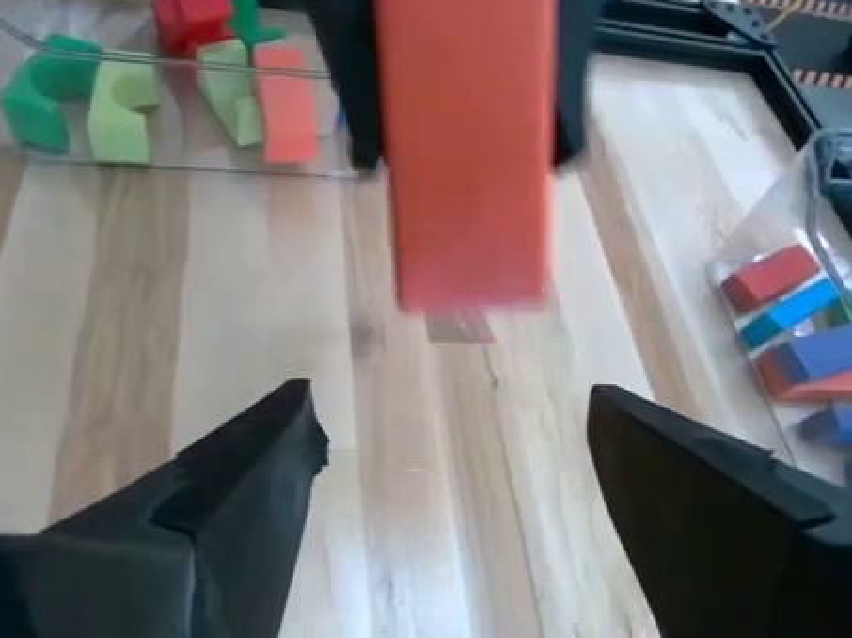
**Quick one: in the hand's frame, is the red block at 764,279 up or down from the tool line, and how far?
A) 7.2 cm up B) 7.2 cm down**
B

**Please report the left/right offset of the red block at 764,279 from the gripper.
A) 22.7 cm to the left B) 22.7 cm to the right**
B

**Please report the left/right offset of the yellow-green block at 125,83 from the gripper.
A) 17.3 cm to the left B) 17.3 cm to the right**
A

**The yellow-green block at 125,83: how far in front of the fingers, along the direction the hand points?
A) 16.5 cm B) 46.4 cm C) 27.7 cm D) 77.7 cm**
C

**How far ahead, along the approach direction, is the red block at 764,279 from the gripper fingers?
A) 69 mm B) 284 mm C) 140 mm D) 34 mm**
B

